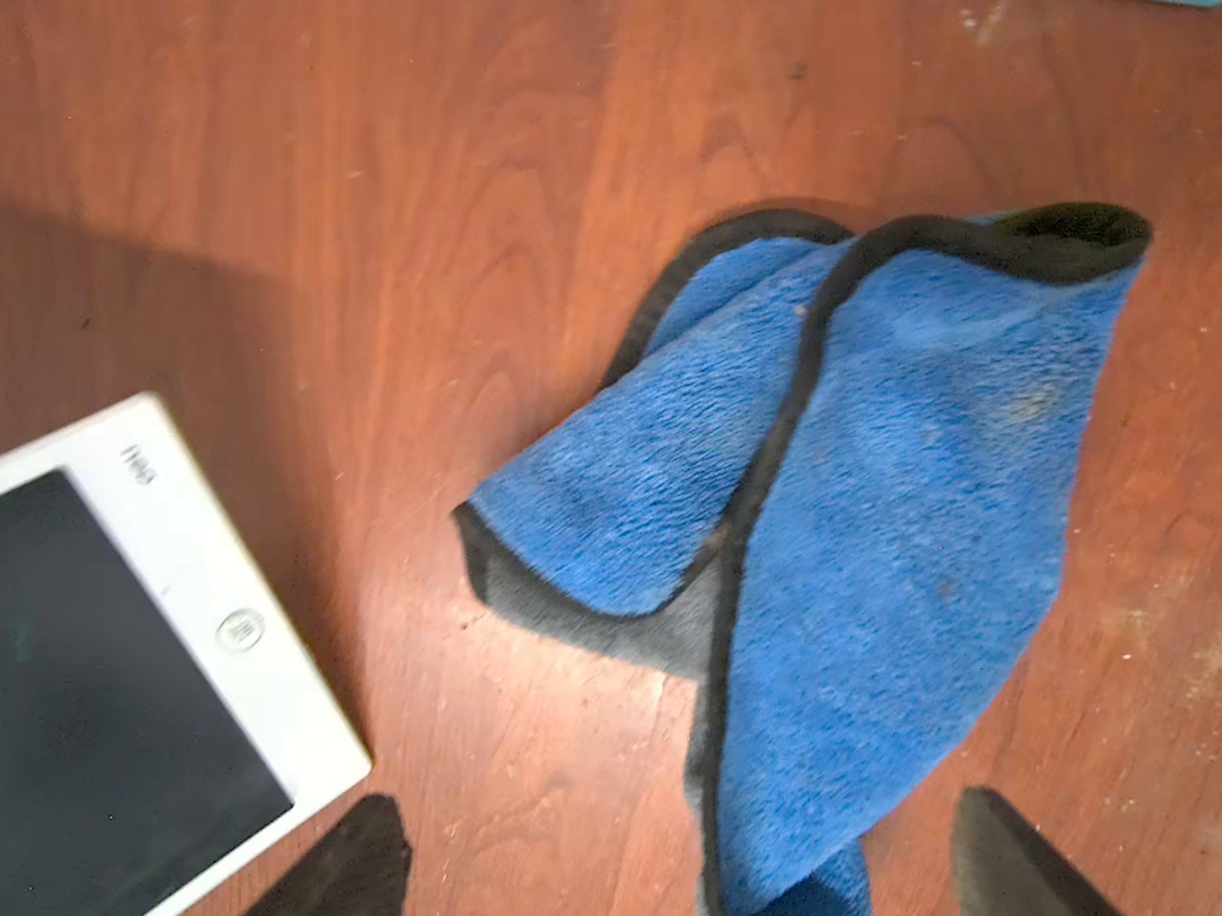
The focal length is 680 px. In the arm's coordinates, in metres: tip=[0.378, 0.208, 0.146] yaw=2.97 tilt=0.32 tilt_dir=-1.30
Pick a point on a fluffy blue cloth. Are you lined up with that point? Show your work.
Fluffy blue cloth: pixel (788, 525)
Where the gripper would land: (747, 579)
Offset right in the picture ~ 0.010 m
Offset up in the picture ~ 0.016 m
Picture right, in the arm's axes = (cos(yaw), sin(yaw)) = (cos(2.97), sin(2.97)) = (-0.985, 0.171)
Picture up, in the arm's axes = (-sin(yaw), cos(yaw)) = (-0.171, -0.985)
Move = offset right * picture right + offset up * picture up = 0.010 * (-0.985, 0.171) + 0.016 * (-0.171, -0.985) = (-0.013, -0.014) m
New position = tip + move = (0.378, 0.208) + (-0.013, -0.014) = (0.365, 0.194) m
Distance to move = sqrt((-0.013)**2 + (-0.014)**2) = 0.019 m
Lined up (within 0.02 m)? 0.019 < 0.02, so yes
